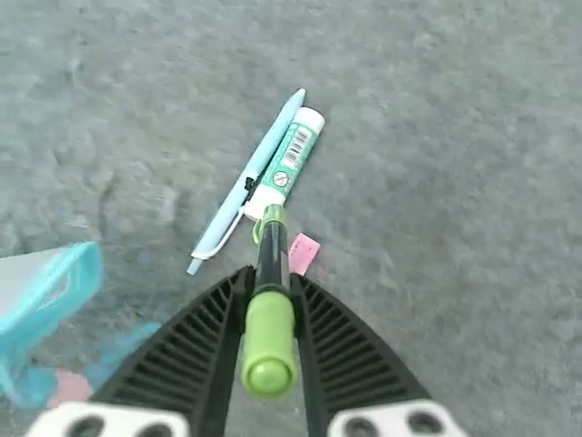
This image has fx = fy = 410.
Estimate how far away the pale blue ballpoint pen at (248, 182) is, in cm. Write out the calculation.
Real size: about 14.4 cm
Edge pixels: (191, 274), (305, 92)
Apparent size = sqrt((305 - 191)^2 + (274 - 92)^2) = 215 px
Depth = focal length * real size / apparent size = 410 * 14.4 / 215 = 27.5 cm
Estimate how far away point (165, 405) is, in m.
0.078
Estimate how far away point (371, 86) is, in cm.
29.3
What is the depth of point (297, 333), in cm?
11.4
